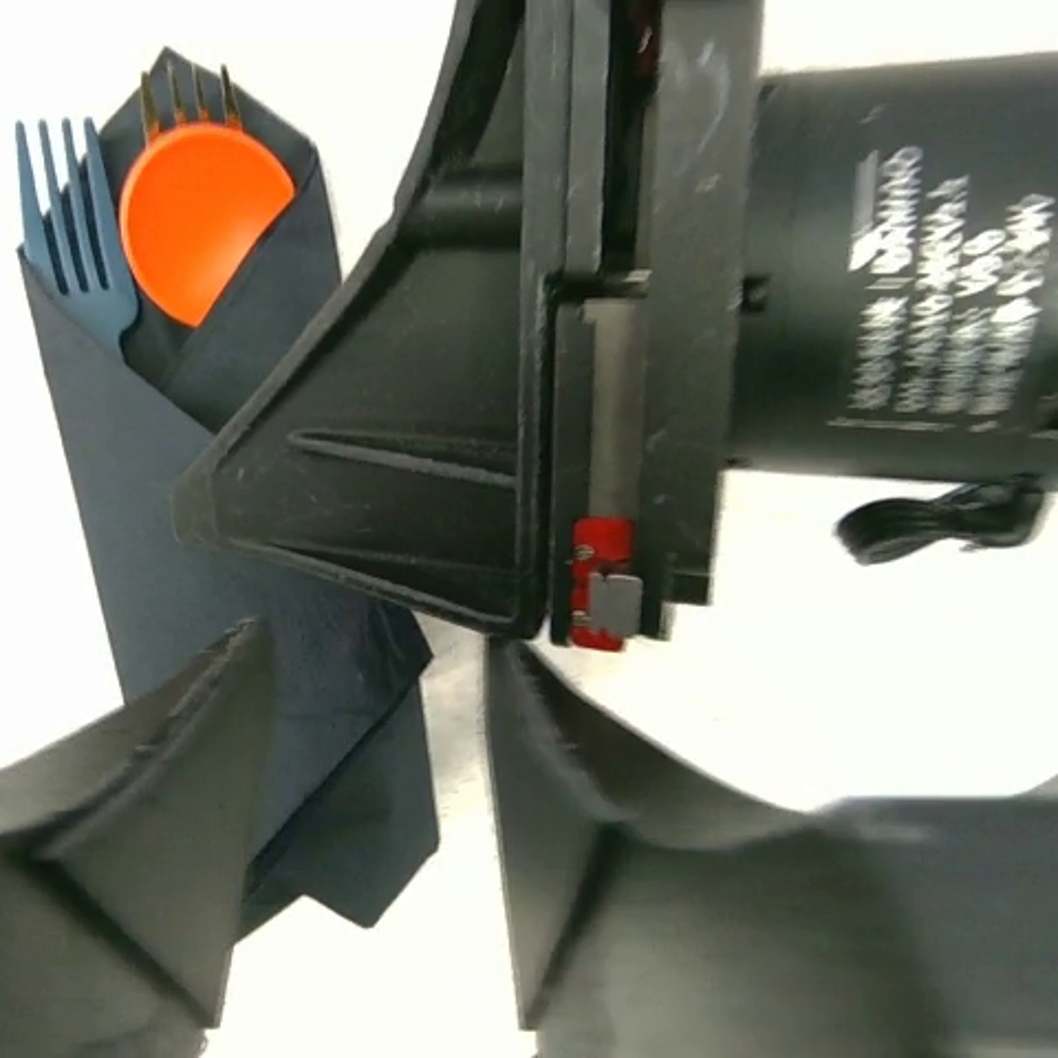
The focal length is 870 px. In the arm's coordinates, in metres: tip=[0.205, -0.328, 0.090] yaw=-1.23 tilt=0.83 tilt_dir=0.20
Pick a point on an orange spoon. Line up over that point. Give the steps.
Orange spoon: at (206, 188)
Going straight down, the gripper lands at: (351, 585)
Error right in the image ≈ -0.034 m
Error up in the image ≈ 0.092 m
Image right, in the arm's axes = (cos(yaw), sin(yaw)) = (cos(-1.23), sin(-1.23)) = (0.334, -0.942)
Image up, in the arm's axes = (-sin(yaw), cos(yaw)) = (0.942, 0.334)
Move = error right × image right + error up × image up = -0.034 × (0.334, -0.942) + 0.092 × (0.942, 0.334) = (0.075, 0.063) m
Goal = tip + move = (0.205, -0.328) + (0.075, 0.063) = (0.280, -0.265) m
Distance to move = √(0.075² + 0.063²) = 0.098 m
Lined up to begin with (within 0.02 m)? 0.098 ≥ 0.02, so no
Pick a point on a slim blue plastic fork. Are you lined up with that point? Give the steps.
Slim blue plastic fork: at (78, 258)
Going straight down, the gripper lands at: (351, 585)
Error right in the image ≈ -0.065 m
Error up in the image ≈ 0.078 m
Image right, in the arm's axes = (cos(yaw), sin(yaw)) = (cos(-1.23), sin(-1.23)) = (0.334, -0.942)
Image up, in the arm's axes = (-sin(yaw), cos(yaw)) = (0.942, 0.334)
Move = error right × image right + error up × image up = -0.065 × (0.334, -0.942) + 0.078 × (0.942, 0.334) = (0.052, 0.087) m
Goal = tip + move = (0.205, -0.328) + (0.052, 0.087) = (0.257, -0.241) m
Distance to move = √(0.052² + 0.087²) = 0.101 m
Lined up (within 0.02 m)? 0.101 ≥ 0.02, so no
